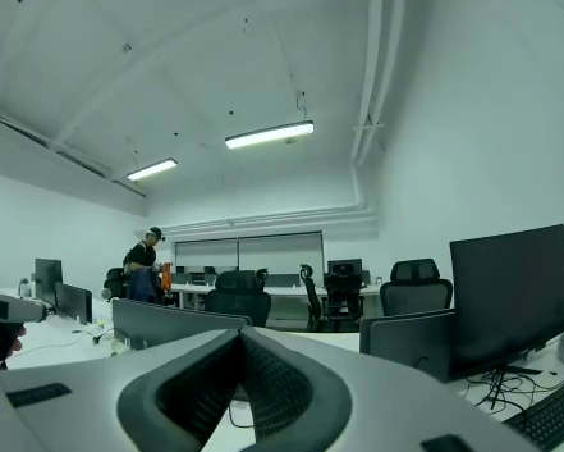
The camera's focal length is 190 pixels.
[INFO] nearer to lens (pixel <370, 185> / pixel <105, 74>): pixel <105, 74>
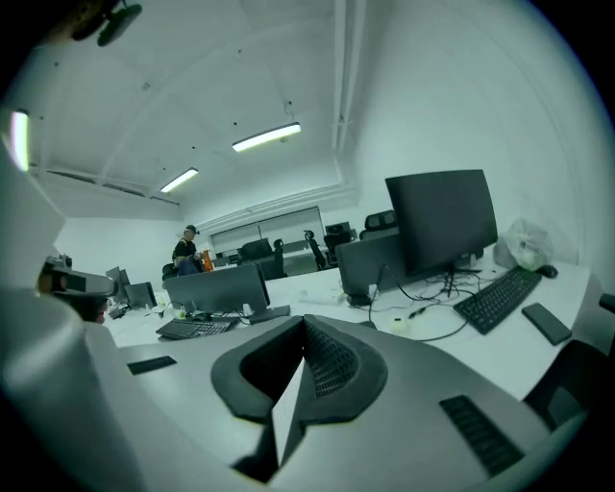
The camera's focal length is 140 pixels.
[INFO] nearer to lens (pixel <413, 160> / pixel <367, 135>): pixel <413, 160>
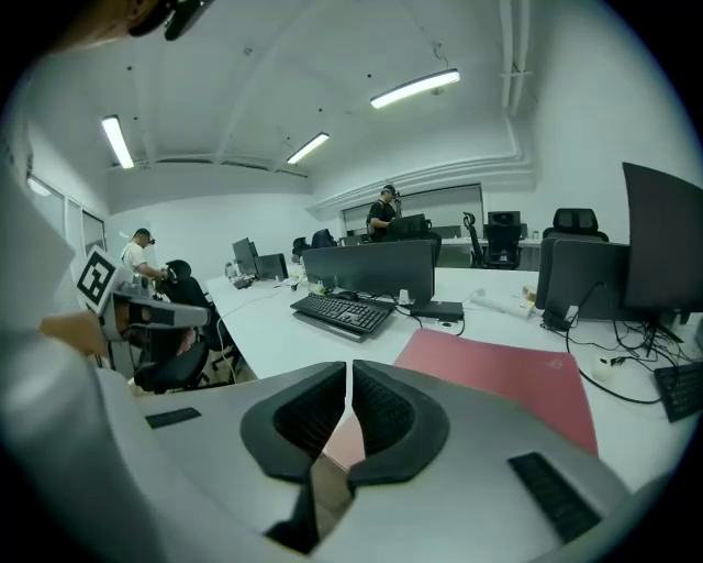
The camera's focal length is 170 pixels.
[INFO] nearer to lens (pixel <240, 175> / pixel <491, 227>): pixel <491, 227>
